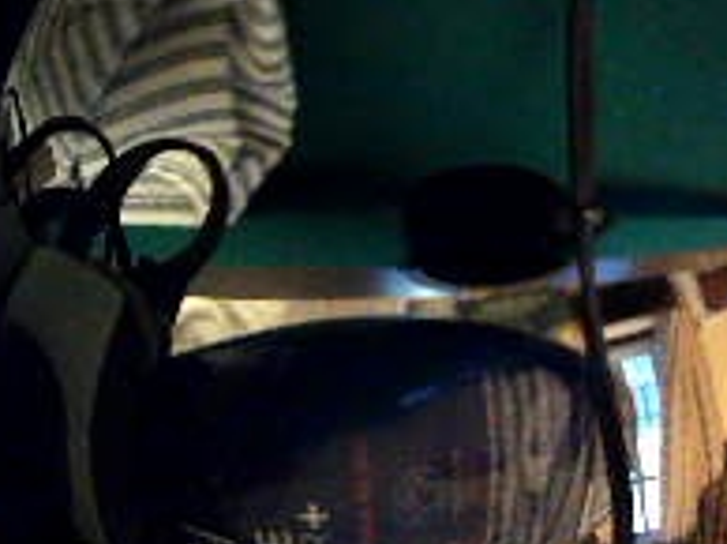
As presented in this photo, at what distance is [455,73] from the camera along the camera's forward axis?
0.091 m

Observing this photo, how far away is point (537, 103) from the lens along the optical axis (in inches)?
3.65

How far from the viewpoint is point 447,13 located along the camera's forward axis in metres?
0.070

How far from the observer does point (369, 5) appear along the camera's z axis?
0.073 metres

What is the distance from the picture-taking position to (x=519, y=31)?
6.9 centimetres

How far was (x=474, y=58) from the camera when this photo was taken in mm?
83

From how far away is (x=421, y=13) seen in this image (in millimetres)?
72

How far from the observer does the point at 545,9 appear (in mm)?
58

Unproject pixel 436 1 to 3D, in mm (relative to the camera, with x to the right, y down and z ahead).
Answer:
(19, -92, 67)

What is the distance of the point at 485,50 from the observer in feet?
0.262
